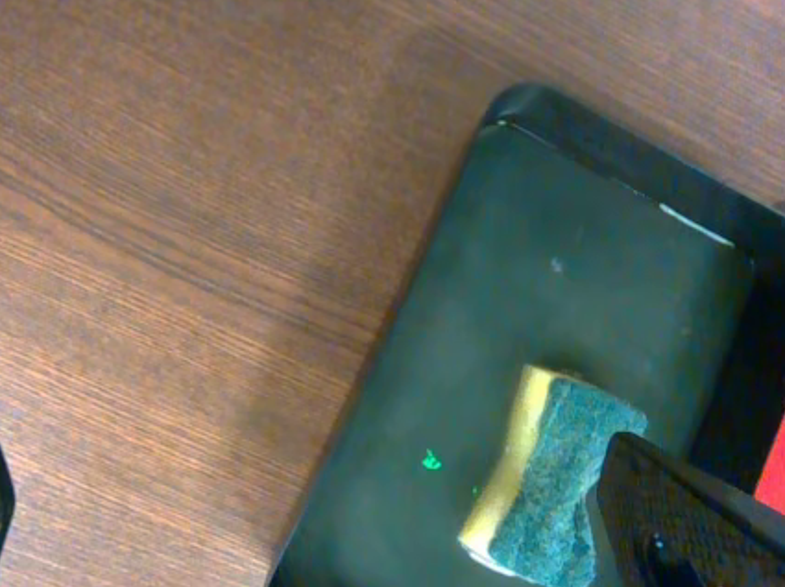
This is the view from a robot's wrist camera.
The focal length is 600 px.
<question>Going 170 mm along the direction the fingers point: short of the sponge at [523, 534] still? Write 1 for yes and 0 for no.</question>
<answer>0</answer>
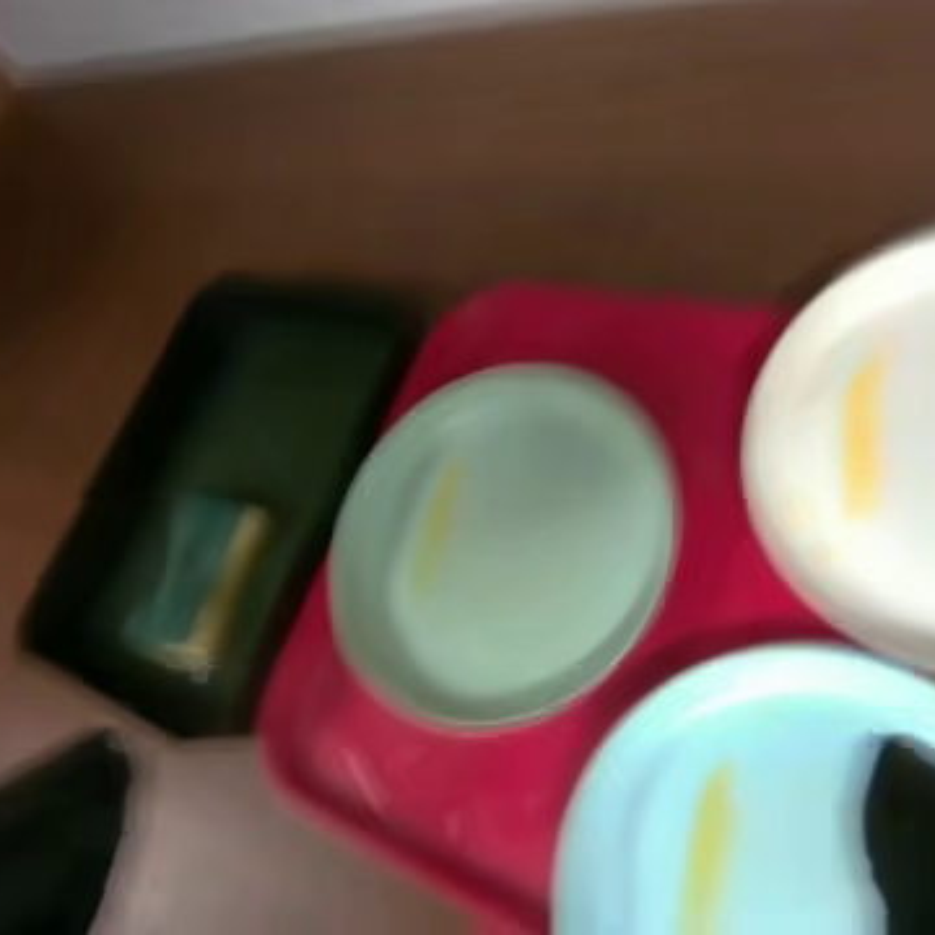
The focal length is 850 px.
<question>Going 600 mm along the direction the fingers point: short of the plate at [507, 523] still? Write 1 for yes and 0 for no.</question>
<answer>0</answer>
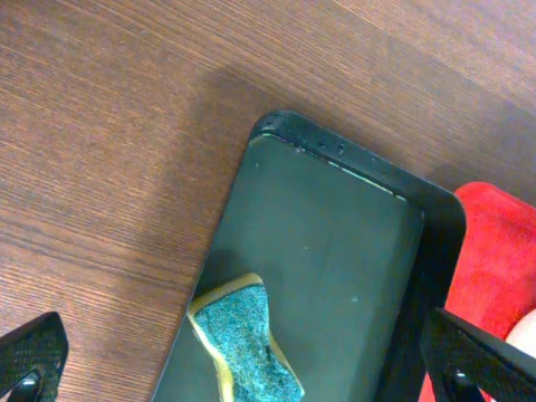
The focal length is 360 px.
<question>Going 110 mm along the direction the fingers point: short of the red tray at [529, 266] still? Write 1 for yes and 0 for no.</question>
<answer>1</answer>
